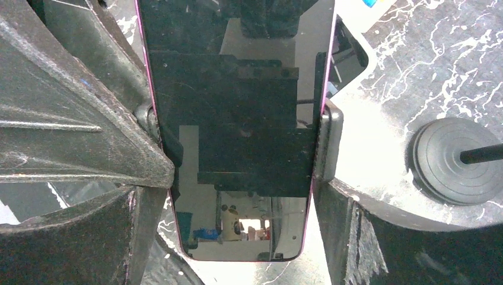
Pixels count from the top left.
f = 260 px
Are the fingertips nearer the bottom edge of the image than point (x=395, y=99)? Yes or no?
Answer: Yes
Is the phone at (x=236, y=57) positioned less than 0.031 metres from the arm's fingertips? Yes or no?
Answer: No
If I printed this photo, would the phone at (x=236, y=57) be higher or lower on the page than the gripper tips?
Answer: Higher
